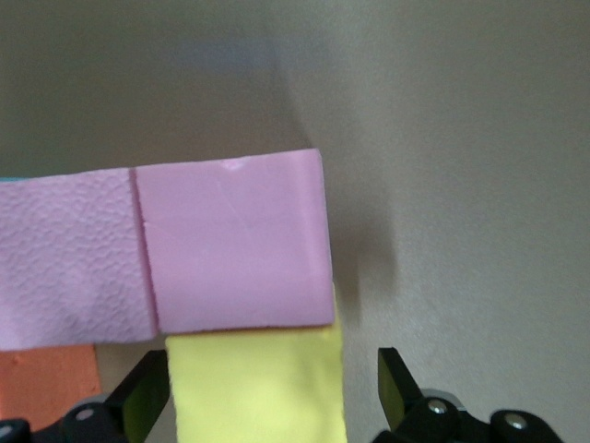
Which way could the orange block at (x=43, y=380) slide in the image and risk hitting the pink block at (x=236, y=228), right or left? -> Right.
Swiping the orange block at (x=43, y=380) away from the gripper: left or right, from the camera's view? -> Left.
